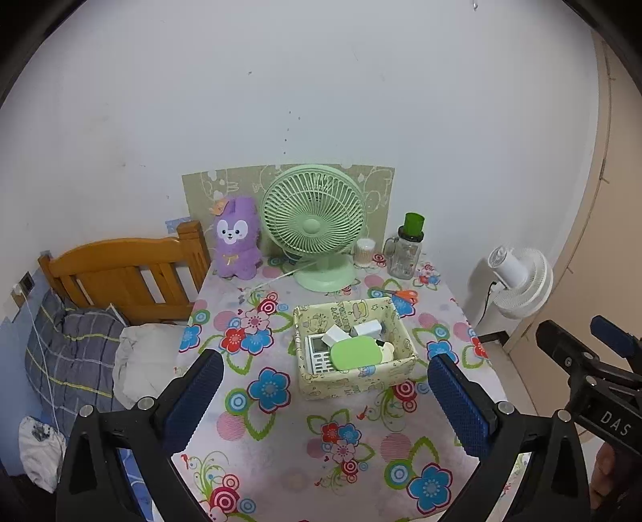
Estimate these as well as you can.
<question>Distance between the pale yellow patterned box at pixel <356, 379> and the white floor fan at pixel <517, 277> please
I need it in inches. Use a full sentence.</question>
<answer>Taking depth into account, the pale yellow patterned box at pixel <356, 379> and the white floor fan at pixel <517, 277> are 28.7 in apart.</answer>
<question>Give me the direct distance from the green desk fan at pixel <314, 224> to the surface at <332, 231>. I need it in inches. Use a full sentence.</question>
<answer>Measured point to point, the green desk fan at pixel <314, 224> and the surface at <332, 231> are 1.5 in apart.</answer>
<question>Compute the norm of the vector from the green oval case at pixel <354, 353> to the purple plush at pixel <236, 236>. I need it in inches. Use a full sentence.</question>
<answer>In the real scene, the green oval case at pixel <354, 353> and the purple plush at pixel <236, 236> are separated by 16.4 in, point to point.</answer>
